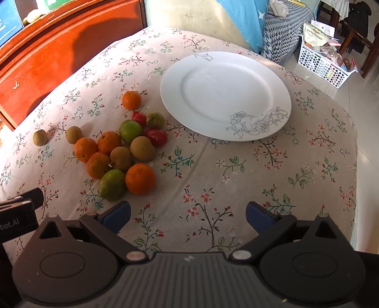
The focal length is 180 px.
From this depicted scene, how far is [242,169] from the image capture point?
8.19 inches

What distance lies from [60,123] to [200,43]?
1.084 feet

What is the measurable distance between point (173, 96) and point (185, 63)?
89mm

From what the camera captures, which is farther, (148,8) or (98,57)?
(148,8)

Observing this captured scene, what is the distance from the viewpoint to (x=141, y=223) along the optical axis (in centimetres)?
17.7

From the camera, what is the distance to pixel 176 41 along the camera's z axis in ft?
1.189

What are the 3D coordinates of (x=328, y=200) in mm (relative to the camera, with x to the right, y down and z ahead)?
(188, 61, 184)

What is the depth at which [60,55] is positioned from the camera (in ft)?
0.911

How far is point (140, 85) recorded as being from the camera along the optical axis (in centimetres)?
28.5

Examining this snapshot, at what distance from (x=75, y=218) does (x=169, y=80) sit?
0.784 ft

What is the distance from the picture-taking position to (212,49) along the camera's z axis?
0.336m

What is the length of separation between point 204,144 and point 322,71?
3.912 feet

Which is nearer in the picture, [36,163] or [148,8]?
[36,163]

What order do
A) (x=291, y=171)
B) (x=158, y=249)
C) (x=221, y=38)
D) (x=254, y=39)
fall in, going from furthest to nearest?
1. (x=221, y=38)
2. (x=254, y=39)
3. (x=291, y=171)
4. (x=158, y=249)

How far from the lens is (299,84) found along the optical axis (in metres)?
0.291

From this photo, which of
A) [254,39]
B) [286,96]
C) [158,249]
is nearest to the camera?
[158,249]

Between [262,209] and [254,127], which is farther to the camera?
[254,127]

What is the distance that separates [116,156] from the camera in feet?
0.633

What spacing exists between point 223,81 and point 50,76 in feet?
1.213

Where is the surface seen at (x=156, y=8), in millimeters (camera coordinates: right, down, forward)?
(-90, -405, 372)

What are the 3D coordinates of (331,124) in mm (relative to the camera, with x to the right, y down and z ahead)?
(255, -56, 248)

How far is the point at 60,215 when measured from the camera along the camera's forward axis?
0.570 ft

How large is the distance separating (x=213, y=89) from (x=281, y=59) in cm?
65.7
